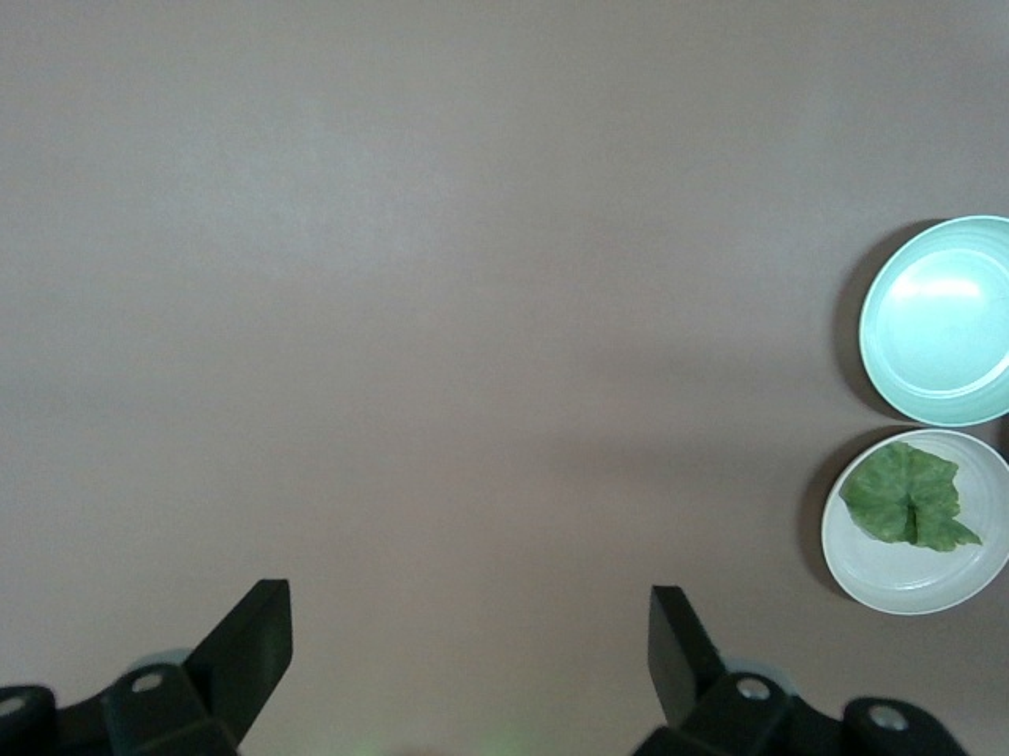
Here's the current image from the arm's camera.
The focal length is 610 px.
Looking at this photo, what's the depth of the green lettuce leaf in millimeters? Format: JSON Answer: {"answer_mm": 608}
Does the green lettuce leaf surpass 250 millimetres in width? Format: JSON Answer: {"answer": false}
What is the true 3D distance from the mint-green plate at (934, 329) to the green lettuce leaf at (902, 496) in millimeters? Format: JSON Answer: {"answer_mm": 168}
